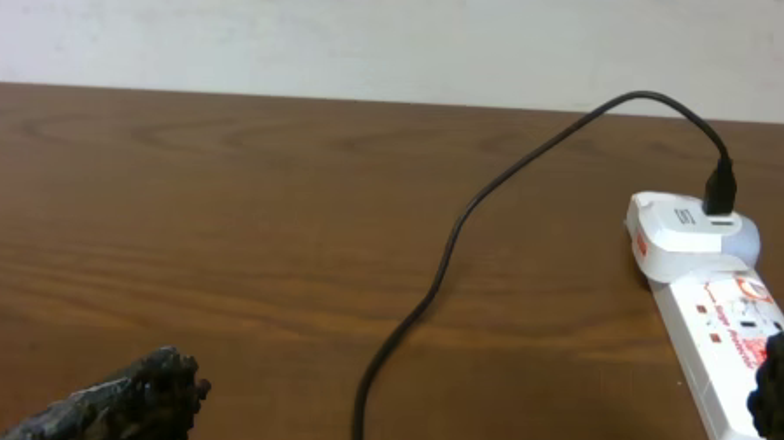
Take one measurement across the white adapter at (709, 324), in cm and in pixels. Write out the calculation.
True size ≈ 6.3 cm
Edge pixels: (673, 340), (773, 299)
Size in pixels = √((773 - 673)² + (340 - 299)²) = 108 px
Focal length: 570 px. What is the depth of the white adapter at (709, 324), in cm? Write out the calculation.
Distance = focal length · true size / size in pixels = 570 · 6.3 / 108 = 33.2 cm
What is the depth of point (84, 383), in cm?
29.0
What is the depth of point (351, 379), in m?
0.30
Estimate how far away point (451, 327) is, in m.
0.34
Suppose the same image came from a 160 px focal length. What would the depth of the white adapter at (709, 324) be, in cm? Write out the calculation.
Distance = focal length · true size / size in pixels = 160 · 6.3 / 108 = 9.3 cm
